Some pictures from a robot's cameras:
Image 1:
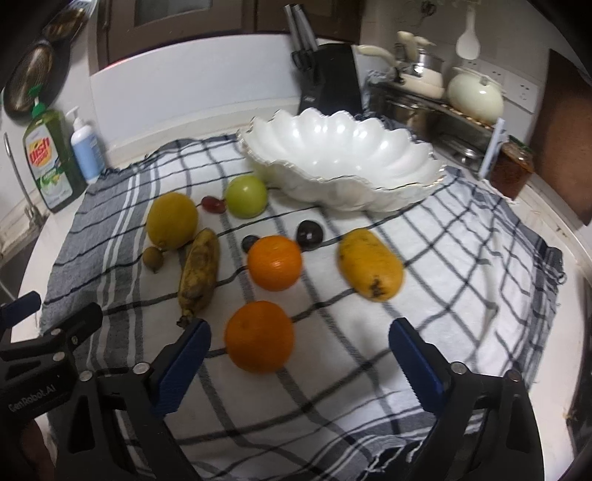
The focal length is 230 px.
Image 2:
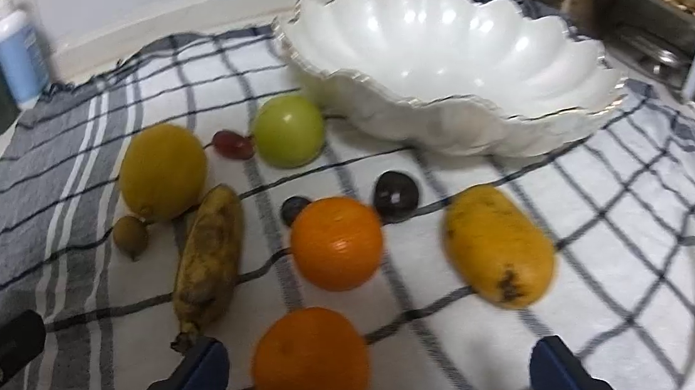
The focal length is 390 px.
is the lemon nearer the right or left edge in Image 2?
left
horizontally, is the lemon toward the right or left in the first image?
left
